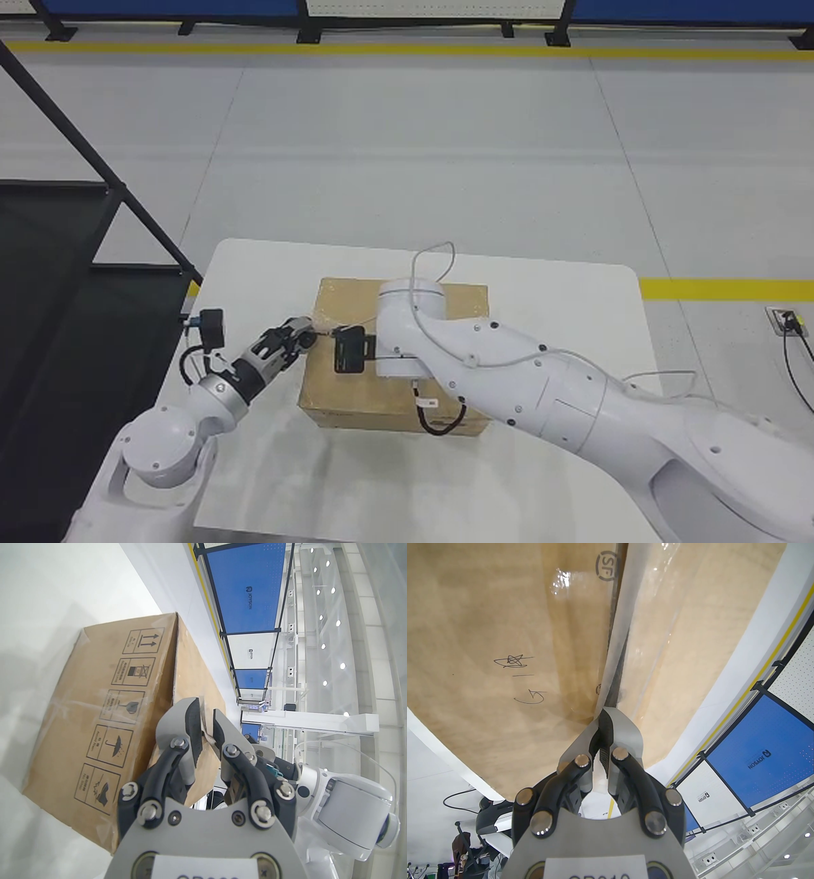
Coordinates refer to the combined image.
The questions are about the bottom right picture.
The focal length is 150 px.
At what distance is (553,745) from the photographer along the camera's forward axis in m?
0.137

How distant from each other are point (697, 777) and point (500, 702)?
3579 mm

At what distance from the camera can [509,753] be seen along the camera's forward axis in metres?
0.128

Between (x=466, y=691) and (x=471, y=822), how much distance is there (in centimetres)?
238.5

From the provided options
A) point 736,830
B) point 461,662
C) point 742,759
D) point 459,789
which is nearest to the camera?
point 461,662

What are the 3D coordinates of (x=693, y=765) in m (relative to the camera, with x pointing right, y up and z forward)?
(1.721, -1.052, 2.964)

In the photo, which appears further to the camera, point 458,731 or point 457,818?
point 457,818

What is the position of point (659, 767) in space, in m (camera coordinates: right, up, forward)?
(0.910, -0.958, 2.598)

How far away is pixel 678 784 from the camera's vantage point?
11.356 ft

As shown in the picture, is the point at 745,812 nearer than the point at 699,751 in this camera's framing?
Yes

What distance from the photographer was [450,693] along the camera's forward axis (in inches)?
3.19

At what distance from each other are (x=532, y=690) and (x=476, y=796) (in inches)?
71.83

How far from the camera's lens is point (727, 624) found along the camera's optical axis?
0.355ft

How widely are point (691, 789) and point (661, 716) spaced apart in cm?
372.8

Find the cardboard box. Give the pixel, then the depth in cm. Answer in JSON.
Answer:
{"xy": [486, 622], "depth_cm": 6.5}

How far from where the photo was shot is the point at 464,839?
1378 mm

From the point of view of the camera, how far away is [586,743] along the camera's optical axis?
9.7 cm

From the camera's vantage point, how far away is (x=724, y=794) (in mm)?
2349
